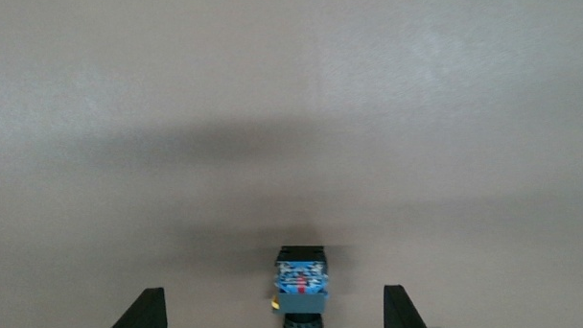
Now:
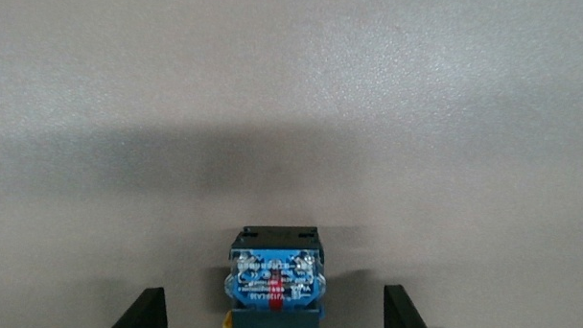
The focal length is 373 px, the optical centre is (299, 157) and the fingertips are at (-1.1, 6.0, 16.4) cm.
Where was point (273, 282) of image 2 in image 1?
[299, 278]
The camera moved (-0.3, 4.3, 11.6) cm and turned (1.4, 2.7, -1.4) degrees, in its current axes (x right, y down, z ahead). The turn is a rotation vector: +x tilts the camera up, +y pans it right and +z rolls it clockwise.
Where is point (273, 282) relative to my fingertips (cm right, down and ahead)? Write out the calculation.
Match in image 1: (299, 278)
Lens distortion: small
With the camera's turn undone = (299, 278) rotated by (-1.4, -2.7, 1.4) degrees = (278, 288)
Shift in y = 288 - 282 = 6 px, too small to triangulate
Depth by eye ≈ 12.5 cm
Right of the camera = (x - centre x) × depth / focal length = (273 - 299) × 12.5 / 373 = -0.9 cm
Down from the camera = (y - centre y) × depth / focal length = (282 - 157) × 12.5 / 373 = 4.2 cm
Offset = (right, down, depth) - fingertips = (-0.9, 4.2, 12.5) - (-1.1, 6.0, 16.4) = (0.2, -1.8, -3.9) cm
Between the fingers? no
